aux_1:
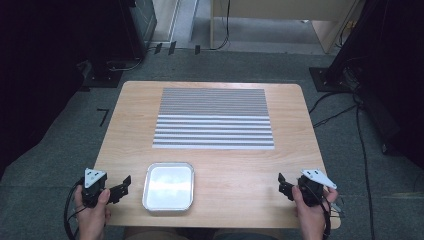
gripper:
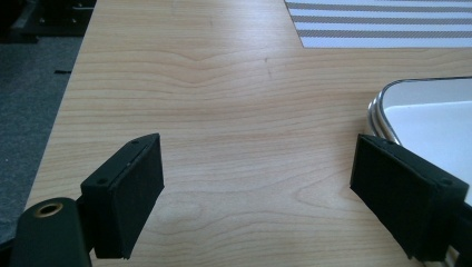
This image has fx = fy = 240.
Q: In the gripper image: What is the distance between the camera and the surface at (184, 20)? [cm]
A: 21.9 cm
